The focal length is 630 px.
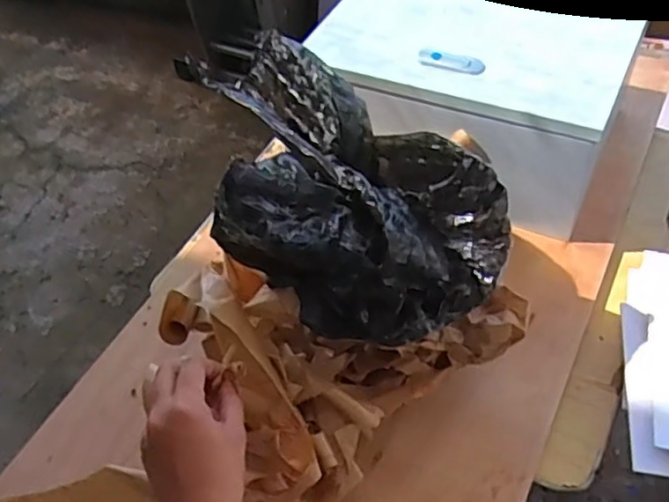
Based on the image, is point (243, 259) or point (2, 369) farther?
point (2, 369)

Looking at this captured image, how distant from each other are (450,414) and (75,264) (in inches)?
63.78

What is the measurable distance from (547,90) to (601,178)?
0.222 meters

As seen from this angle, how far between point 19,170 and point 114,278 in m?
0.697

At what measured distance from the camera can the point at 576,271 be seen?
0.820m

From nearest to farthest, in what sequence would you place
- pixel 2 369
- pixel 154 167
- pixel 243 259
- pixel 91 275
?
1. pixel 243 259
2. pixel 2 369
3. pixel 91 275
4. pixel 154 167

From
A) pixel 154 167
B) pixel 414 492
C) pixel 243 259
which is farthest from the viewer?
pixel 154 167

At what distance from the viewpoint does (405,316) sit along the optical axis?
1.832 ft

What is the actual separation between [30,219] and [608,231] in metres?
1.887

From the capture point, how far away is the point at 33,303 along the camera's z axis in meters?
1.945

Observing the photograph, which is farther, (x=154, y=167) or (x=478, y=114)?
(x=154, y=167)

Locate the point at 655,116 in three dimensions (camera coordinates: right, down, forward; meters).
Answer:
(0.508, -0.213, 1.004)

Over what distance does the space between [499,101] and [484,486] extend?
431 millimetres

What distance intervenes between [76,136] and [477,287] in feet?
7.085

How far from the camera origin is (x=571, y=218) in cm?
83.6

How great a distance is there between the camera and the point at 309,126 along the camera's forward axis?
64.9 centimetres

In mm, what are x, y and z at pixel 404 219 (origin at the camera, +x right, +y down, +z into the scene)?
(60, -27, 541)

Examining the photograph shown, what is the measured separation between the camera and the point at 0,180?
89.44 inches

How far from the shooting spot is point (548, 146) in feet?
2.470

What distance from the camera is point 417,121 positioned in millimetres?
816

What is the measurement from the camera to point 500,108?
0.750 meters

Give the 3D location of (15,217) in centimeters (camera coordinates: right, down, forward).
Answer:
(-108.0, -11.2, 214.6)

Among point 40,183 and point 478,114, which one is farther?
point 40,183
